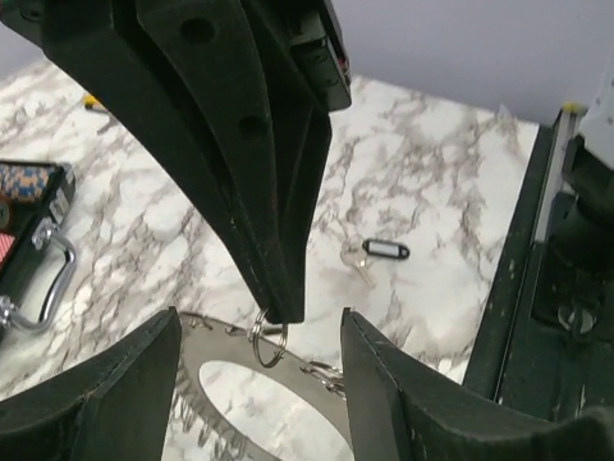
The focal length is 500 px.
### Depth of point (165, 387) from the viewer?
Approx. 4.8 inches.

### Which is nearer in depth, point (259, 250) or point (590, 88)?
Point (259, 250).

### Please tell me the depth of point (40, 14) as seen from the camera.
Approx. 4.7 inches.

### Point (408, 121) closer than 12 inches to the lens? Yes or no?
No.

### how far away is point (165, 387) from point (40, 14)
Approx. 3.8 inches.

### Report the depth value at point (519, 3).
Approx. 26.7 inches.

